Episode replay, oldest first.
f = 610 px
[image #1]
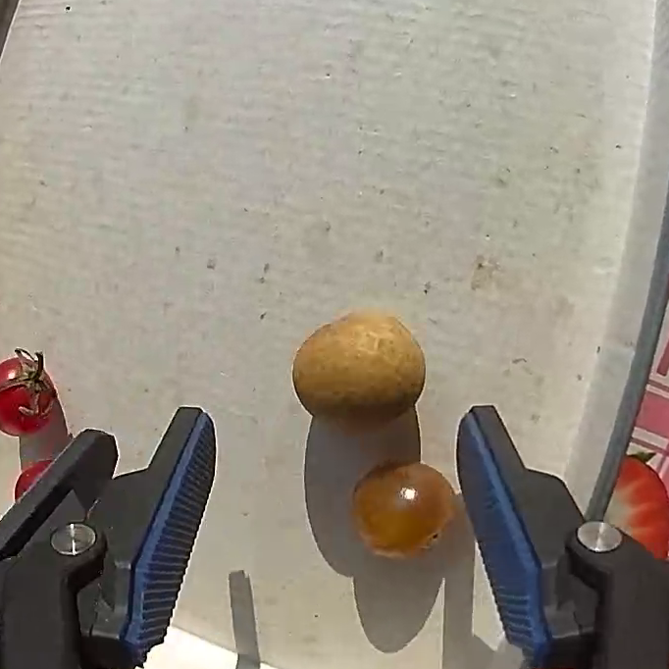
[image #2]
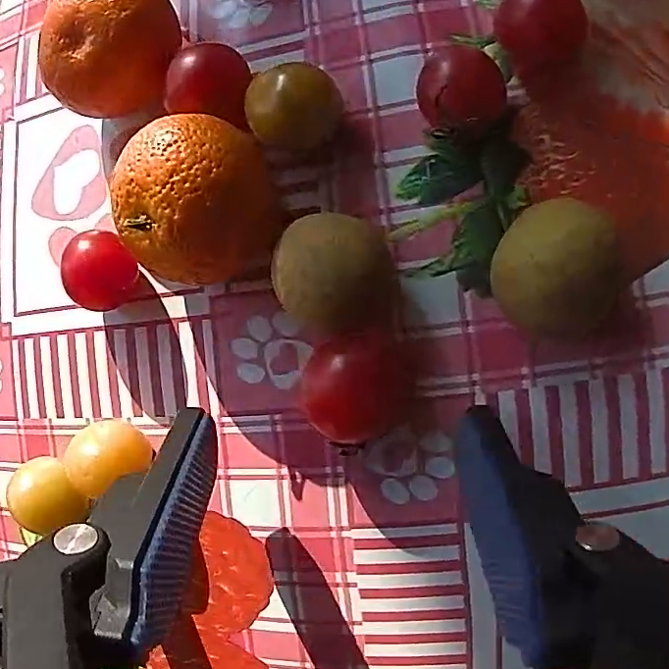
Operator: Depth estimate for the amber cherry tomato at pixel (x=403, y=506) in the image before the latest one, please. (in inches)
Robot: 4.8 inches
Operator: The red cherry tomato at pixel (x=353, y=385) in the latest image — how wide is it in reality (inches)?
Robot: 1.0 inches
